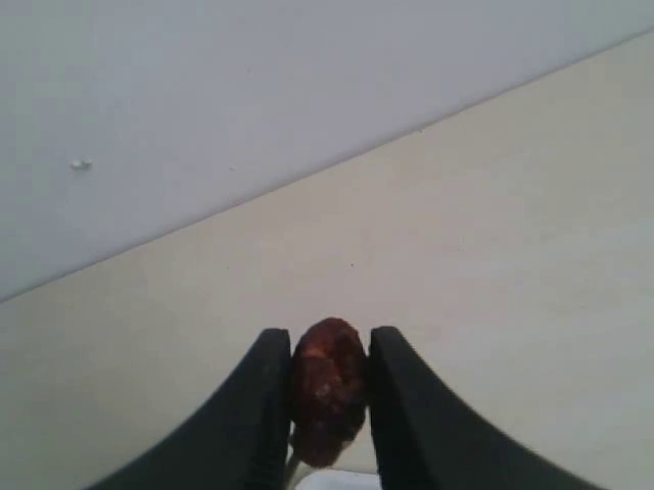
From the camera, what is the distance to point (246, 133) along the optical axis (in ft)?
1.285

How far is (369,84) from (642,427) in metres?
0.254

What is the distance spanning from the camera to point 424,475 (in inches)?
2.59

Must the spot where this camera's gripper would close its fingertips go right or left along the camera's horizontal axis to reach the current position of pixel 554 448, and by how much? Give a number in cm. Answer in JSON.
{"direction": "right", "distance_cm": 11.9}

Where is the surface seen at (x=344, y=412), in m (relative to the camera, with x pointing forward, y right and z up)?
(0.104, 0.004, -0.039)

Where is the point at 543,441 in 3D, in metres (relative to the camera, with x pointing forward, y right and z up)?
(0.272, 0.116, -0.116)

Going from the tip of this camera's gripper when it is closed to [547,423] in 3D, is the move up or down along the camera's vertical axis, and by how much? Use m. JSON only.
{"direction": "down", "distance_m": 0.073}

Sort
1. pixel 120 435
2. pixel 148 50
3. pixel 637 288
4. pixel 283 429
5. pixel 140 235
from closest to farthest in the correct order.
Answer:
pixel 283 429 < pixel 637 288 < pixel 148 50 < pixel 120 435 < pixel 140 235

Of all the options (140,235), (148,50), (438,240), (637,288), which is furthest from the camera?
(140,235)

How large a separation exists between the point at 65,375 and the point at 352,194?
0.372 meters

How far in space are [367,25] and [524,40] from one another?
10.1 centimetres

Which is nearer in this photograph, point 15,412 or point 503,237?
point 503,237

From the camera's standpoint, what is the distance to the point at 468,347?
0.311 metres

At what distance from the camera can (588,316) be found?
28.0cm

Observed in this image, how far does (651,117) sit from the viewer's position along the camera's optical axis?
298mm

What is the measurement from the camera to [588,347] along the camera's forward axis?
27.5cm

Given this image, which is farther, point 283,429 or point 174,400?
point 174,400

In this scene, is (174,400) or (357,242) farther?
(174,400)

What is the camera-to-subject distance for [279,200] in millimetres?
453

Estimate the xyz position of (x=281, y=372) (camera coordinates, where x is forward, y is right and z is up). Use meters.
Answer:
(0.099, -0.009, -0.029)

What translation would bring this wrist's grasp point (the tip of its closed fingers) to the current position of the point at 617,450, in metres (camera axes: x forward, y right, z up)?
(0.132, 0.143, -0.078)

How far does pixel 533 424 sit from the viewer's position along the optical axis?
10.90 inches

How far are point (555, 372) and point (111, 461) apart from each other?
1.260 feet

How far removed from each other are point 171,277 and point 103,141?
0.159 meters

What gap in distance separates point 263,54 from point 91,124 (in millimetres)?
147

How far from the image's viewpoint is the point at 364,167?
410mm

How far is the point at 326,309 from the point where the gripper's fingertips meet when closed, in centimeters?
26.3
